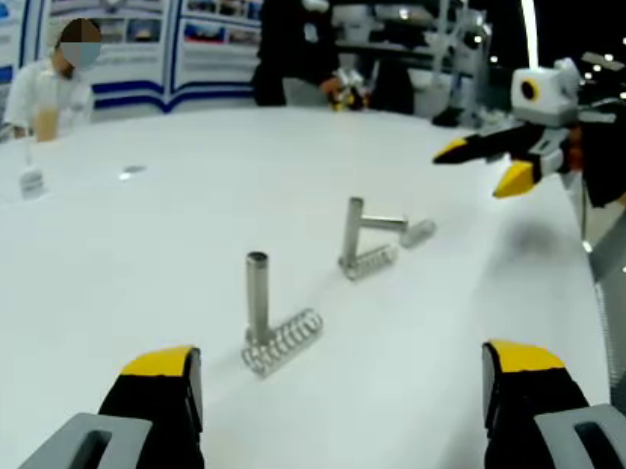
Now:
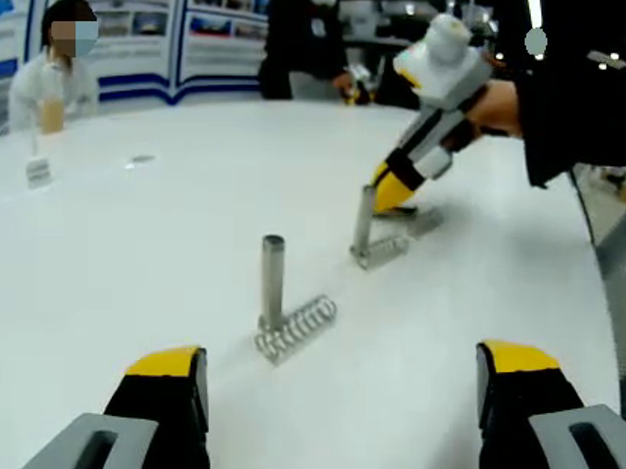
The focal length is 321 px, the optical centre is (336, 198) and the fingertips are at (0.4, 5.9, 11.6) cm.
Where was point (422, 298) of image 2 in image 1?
[412, 308]
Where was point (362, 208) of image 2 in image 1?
[349, 219]
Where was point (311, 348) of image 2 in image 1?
[298, 360]
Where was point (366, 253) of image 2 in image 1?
[354, 265]
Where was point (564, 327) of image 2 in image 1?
[556, 333]
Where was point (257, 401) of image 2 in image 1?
[247, 411]
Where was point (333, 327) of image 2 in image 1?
[320, 340]
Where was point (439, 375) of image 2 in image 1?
[429, 385]
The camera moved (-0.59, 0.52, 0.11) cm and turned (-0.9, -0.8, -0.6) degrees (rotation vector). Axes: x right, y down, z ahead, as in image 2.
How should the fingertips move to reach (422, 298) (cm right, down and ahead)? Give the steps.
In image 1: (412, 308)
Lens distortion: small
Without the rotation = (412, 308) rotated by (0.9, 0.8, 0.6) degrees = (415, 304)
Parallax in x = 415 - 422 = -7 px, too small to triangulate
Depth ≈ 21.6 cm
Right of the camera ≈ 6.1 cm
Down from the camera ≈ 7.1 cm
From the fingertips = (right, down, depth) - fingertips = (6.1, 7.1, 21.6) - (0.4, 5.9, 11.6) = (5.7, 1.2, 10.0) cm
Between the fingers? no
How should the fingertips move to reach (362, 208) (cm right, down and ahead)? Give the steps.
In image 1: (349, 219)
Lens distortion: small
Without the rotation = (349, 219) rotated by (0.9, 0.8, 0.6) degrees = (353, 214)
Parallax in x = 353 - 362 = -9 px, too small to triangulate
Depth ≈ 24.4 cm
Right of the camera = (x - centre x) × depth / focal length = (362 - 336) × 24.4 / 321 = 2.0 cm
Down from the camera = (y - centre y) × depth / focal length = (208 - 198) × 24.4 / 321 = 0.8 cm
From the fingertips = (right, down, depth) - fingertips = (2.0, 0.8, 24.4) - (0.4, 5.9, 11.6) = (1.6, -5.1, 12.8) cm
Between the fingers? no
